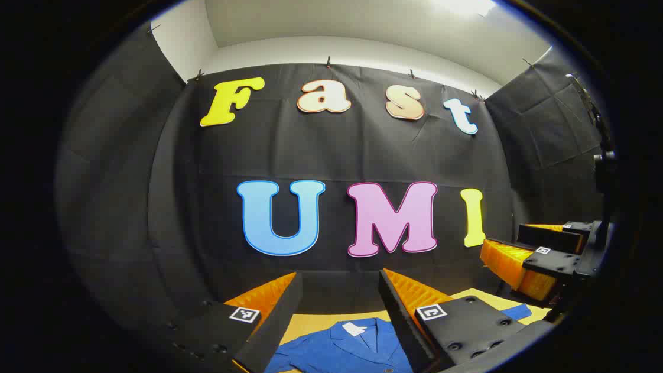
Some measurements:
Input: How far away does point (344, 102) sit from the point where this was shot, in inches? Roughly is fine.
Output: 30 in.
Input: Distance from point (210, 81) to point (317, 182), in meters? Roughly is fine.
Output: 0.92 m.
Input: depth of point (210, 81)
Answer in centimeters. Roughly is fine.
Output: 73 cm.
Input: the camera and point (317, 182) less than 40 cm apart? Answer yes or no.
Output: No.
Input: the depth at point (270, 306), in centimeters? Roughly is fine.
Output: 8 cm.
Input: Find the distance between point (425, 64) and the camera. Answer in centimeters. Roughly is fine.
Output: 87 cm.
